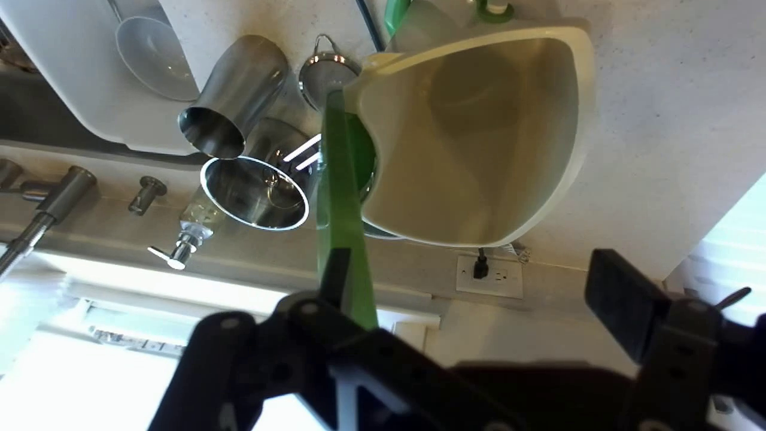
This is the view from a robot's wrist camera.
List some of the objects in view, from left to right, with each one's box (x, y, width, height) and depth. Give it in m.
1. metal faucet: [0, 166, 96, 116]; 0.853 m
2. glass soap dispenser: [148, 187, 78, 84]; 0.761 m
3. stainless steel cup: [178, 35, 111, 124]; 0.554 m
4. stainless steel cup: [200, 118, 118, 112]; 0.775 m
5. small metal strainer: [299, 34, 62, 77]; 0.597 m
6. white plastic pitcher: [344, 0, 250, 247]; 0.587 m
7. white power outlet: [456, 256, 67, 43]; 0.821 m
8. black power plug: [473, 248, 16, 31]; 0.817 m

